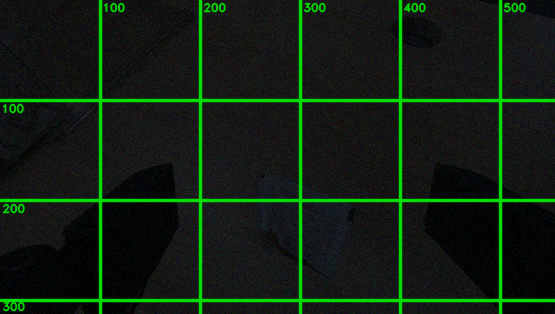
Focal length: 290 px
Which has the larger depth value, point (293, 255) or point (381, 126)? point (381, 126)
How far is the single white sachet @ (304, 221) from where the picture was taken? 0.184 meters
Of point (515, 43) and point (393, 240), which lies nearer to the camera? point (393, 240)
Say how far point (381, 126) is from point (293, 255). 0.124 meters
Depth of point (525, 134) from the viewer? 0.221 meters
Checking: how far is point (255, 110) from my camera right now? 0.240 meters
